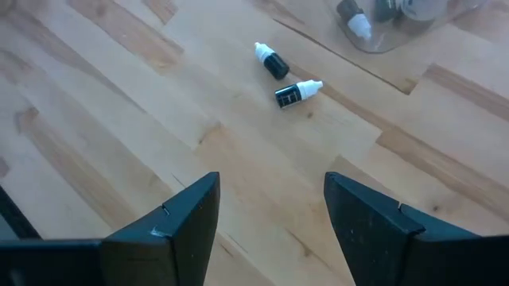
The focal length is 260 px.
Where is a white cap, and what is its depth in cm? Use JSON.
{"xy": [308, 86], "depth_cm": 25.7}
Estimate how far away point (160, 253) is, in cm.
5.3
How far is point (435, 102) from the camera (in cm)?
24.5
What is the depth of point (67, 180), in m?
0.303
